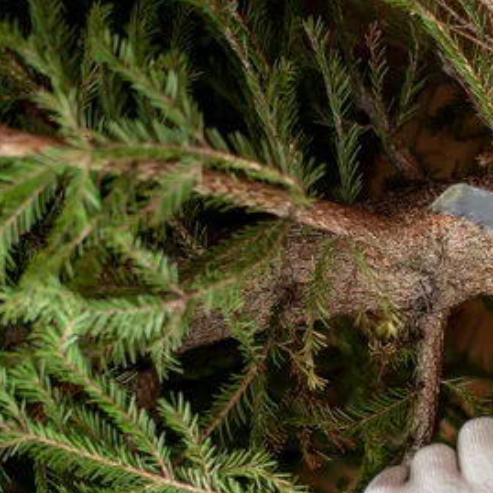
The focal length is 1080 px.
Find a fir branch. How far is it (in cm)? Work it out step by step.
Location: (338, 109)
Opposite edges: (319, 21), (356, 197)
Span in the image = √((356 - 319)² + (197 - 21)²) = 180 px
Real span ≈ 8.8 cm
Depth = focal length × real span / span in the image = 1080 × 8.8 / 180 = 52.8 cm
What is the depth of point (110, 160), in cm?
41.1
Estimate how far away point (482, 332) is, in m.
0.764
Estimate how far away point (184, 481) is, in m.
0.512
